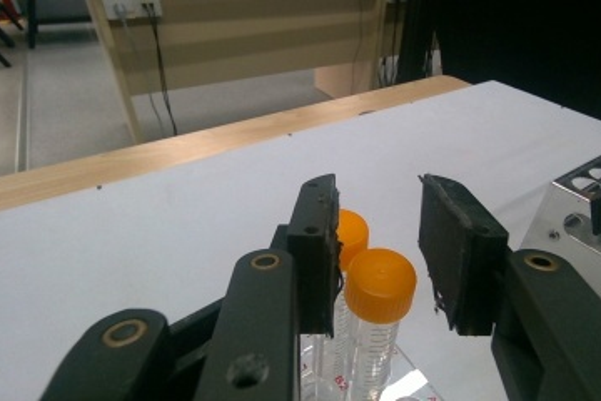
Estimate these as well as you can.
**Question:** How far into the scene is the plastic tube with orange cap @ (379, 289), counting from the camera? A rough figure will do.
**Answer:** about 0.10 m

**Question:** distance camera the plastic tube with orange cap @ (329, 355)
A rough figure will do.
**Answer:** about 0.14 m

